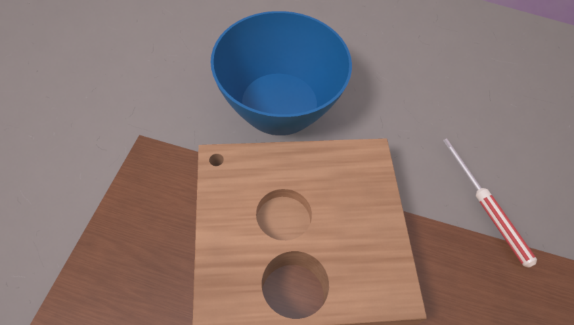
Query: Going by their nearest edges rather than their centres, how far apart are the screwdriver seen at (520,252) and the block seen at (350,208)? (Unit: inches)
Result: Around 3 inches
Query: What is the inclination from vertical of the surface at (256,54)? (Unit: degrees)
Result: Around 24 deg
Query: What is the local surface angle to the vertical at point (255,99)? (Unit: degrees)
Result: Around 90 deg
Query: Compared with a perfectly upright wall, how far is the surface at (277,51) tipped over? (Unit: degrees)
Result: Around 24 deg
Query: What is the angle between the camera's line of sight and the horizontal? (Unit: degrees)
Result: Around 59 deg
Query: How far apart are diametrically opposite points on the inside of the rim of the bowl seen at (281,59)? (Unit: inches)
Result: Around 5 inches
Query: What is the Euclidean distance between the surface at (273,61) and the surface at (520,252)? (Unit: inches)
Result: Around 12 inches
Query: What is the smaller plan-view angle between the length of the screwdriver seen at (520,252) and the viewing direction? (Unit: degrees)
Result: Around 27 deg
